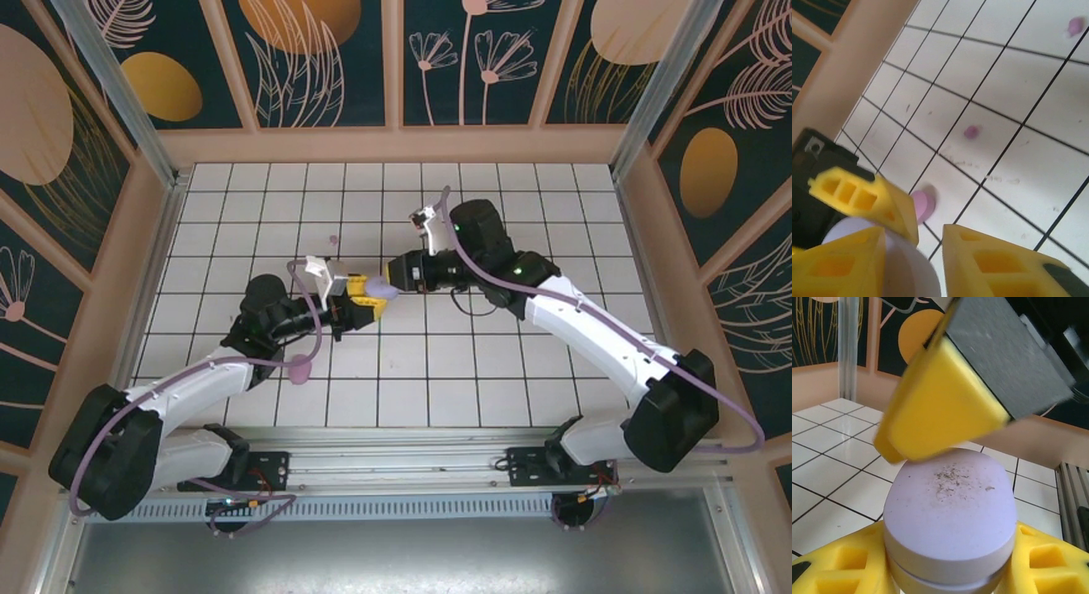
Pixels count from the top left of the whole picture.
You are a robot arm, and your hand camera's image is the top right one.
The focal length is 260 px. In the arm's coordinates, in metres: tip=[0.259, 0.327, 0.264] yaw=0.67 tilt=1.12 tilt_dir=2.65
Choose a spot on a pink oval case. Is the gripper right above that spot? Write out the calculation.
Pink oval case: pixel (923, 202)
Going straight down, the gripper lands at: (1069, 267)
Offset right in the picture ≈ -0.164 m
Offset up in the picture ≈ 0.094 m
Picture right, in the arm's axes = (cos(yaw), sin(yaw)) = (cos(0.67), sin(0.67)) = (0.784, 0.621)
Picture up, in the arm's axes = (-sin(yaw), cos(yaw)) = (-0.621, 0.784)
Move = offset right × picture right + offset up × picture up = -0.164 × (0.784, 0.621) + 0.094 × (-0.621, 0.784) = (-0.187, -0.028) m
New position = tip + move = (0.259, 0.327) + (-0.187, -0.028) = (0.072, 0.299) m
Distance to move = √((-0.187)² + (-0.028)²) = 0.189 m
Lined up (within 0.02 m)? 0.189 ≥ 0.02, so no
